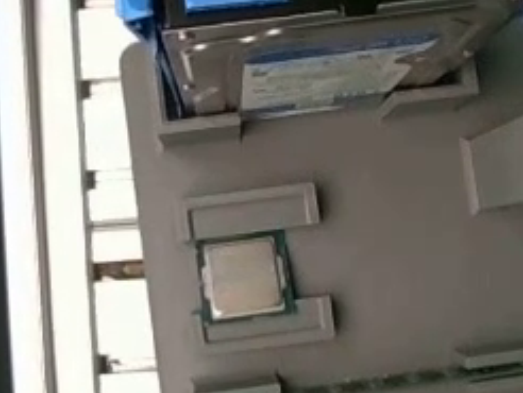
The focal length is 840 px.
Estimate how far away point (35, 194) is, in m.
0.36
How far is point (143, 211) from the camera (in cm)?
35.4
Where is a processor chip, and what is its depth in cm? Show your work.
Location: (243, 272)
Endpoints: (203, 283), (285, 273)
Apparent span = sqrt((285 - 203)^2 + (283 - 273)^2) = 83 px
Physical span: about 3.4 cm
Depth = focal length * physical span / apparent span = 840 * 3.4 / 83 = 34.4 cm
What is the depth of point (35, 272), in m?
0.36
